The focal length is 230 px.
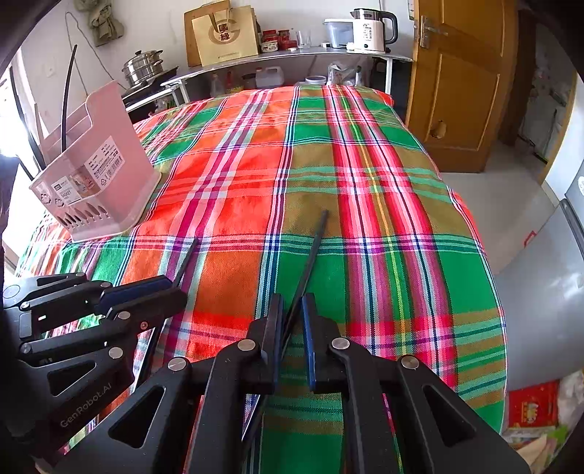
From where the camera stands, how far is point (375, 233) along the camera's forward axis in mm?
147

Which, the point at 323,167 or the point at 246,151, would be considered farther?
the point at 246,151

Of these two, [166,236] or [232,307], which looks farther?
[166,236]

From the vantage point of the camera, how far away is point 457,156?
1103mm

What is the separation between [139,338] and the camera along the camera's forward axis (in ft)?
0.400

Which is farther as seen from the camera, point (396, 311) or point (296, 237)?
point (296, 237)

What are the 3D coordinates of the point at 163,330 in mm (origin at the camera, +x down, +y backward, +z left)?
(57, -125, 84)

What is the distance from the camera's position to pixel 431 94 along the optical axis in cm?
79.1

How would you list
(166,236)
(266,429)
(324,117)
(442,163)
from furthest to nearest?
(442,163), (324,117), (166,236), (266,429)

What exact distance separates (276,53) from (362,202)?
1126mm

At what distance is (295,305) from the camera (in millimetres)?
125

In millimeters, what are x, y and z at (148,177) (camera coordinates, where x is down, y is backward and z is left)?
(-78, -215, 165)

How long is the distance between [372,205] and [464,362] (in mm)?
129

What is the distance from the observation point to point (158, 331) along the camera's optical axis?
0.409 feet

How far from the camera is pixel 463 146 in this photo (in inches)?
40.59

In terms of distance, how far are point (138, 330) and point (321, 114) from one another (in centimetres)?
32.0

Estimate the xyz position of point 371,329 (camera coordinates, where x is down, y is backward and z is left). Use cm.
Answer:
(4.7, -11.2, -4.5)

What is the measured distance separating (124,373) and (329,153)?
232mm

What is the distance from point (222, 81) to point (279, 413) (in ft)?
4.918

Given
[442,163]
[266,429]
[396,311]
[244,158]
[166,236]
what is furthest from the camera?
[442,163]

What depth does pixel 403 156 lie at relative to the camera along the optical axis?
19.7 centimetres

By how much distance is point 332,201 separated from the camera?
0.169 meters

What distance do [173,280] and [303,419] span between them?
4.90 inches
